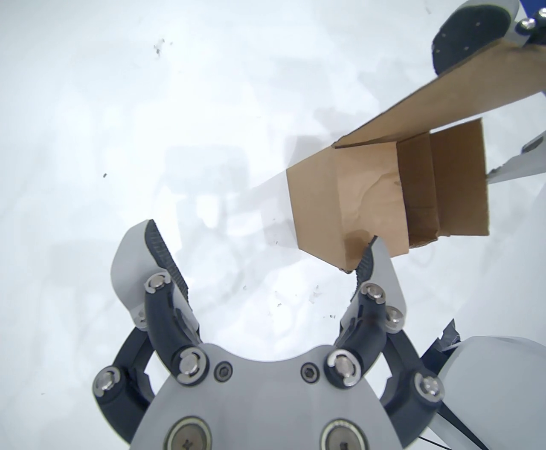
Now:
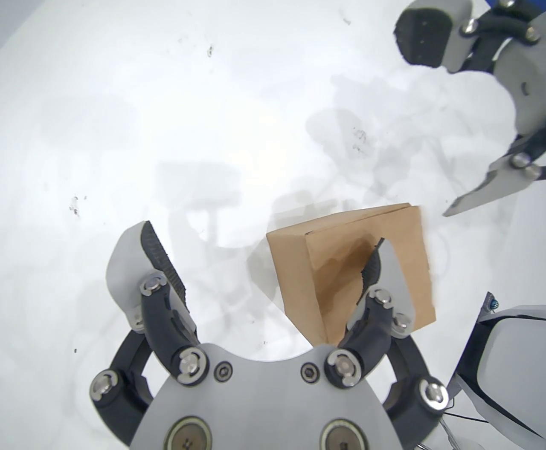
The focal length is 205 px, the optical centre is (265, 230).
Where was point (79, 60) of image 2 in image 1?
out of view
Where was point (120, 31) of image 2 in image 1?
out of view
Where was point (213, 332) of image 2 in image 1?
[237, 211]
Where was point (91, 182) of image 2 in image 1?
[181, 33]
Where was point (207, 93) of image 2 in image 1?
[303, 8]
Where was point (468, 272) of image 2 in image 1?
[462, 266]
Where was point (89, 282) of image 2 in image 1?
[146, 117]
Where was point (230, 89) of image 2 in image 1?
[322, 14]
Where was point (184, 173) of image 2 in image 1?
[262, 61]
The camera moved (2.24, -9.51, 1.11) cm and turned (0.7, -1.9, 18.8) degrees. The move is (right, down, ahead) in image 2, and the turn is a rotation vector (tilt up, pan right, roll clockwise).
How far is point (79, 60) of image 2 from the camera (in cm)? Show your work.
In image 1: out of view, so can't triangulate
Depth ≈ 15.0 cm
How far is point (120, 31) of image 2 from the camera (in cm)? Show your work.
In image 1: out of view, so can't triangulate
Depth ≈ 15.7 cm
